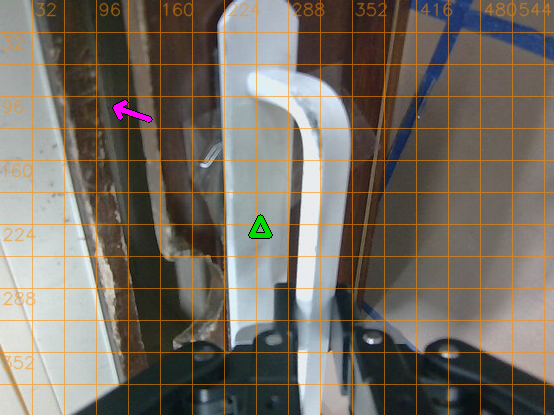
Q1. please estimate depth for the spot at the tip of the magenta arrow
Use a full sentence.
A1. The spot at the tip of the magenta arrow sits 144 mm from the camera.

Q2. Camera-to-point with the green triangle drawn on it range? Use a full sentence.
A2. The point with the green triangle drawn on it appears at a camera distance of 142 mm.

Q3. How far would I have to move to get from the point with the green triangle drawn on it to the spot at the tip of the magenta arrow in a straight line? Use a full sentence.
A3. As the crow flies, the point with the green triangle drawn on it to the spot at the tip of the magenta arrow is 67 mm.

